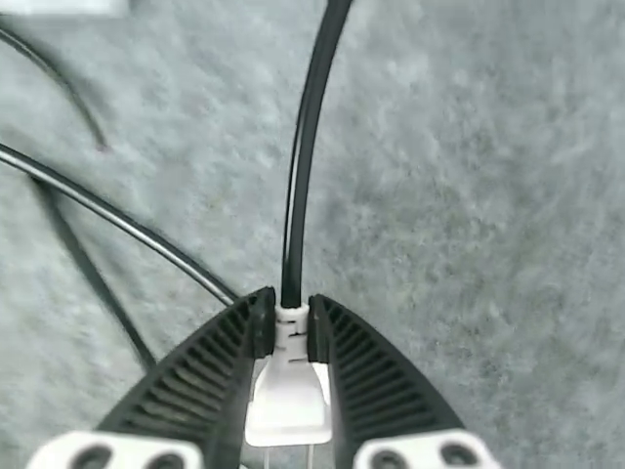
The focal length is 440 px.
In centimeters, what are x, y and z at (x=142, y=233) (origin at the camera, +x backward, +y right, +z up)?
(-16.6, -6.2, -0.1)

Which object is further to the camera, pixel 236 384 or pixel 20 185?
pixel 20 185

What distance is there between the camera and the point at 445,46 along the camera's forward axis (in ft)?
0.540

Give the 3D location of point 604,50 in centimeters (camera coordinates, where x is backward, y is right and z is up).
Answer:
(-16.5, 11.1, 6.7)

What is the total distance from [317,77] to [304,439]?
0.104 meters

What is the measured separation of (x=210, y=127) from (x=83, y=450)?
0.391 ft

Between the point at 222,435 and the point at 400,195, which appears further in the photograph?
the point at 400,195

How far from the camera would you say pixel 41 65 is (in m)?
0.162

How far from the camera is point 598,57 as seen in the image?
16.5 cm

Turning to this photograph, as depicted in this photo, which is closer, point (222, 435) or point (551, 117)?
point (222, 435)

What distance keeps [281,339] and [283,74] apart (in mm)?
97

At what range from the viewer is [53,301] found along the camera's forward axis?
0.565ft

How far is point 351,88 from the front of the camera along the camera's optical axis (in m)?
0.165

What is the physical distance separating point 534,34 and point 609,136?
48 millimetres

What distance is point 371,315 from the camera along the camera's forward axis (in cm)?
17.0

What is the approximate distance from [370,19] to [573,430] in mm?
176

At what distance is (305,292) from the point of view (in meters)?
0.170

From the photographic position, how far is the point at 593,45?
165 millimetres

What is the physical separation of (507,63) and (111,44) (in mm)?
146

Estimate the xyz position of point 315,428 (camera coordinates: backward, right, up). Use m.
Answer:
(-0.132, 0.002, -0.059)

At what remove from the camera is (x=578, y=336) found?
0.172m
